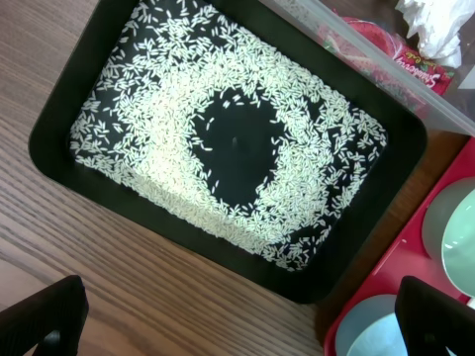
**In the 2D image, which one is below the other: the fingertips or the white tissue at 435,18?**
the fingertips

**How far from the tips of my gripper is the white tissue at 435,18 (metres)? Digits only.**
0.267

